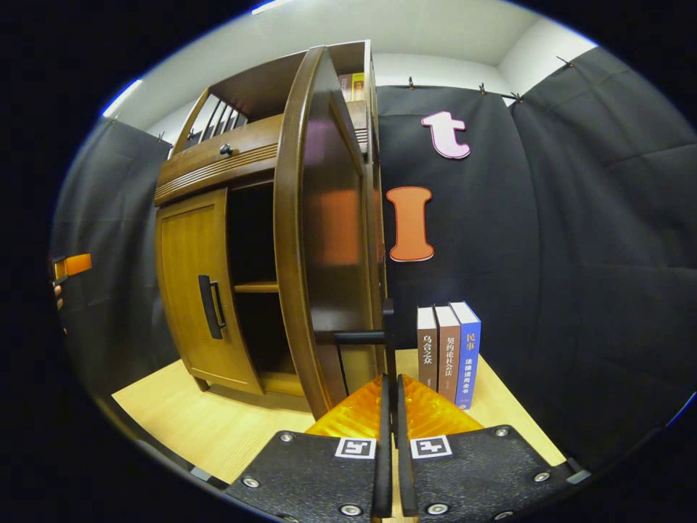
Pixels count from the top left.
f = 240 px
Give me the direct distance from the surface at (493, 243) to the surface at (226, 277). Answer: Roughly 94.6cm
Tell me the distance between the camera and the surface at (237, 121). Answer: Roughly 80.8cm
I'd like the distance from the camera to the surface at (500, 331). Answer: Roughly 82.7cm
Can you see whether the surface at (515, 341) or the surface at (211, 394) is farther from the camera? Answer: The surface at (515, 341)
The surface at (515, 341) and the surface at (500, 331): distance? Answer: Roughly 11.6cm
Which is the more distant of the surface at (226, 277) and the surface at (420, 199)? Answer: The surface at (420, 199)
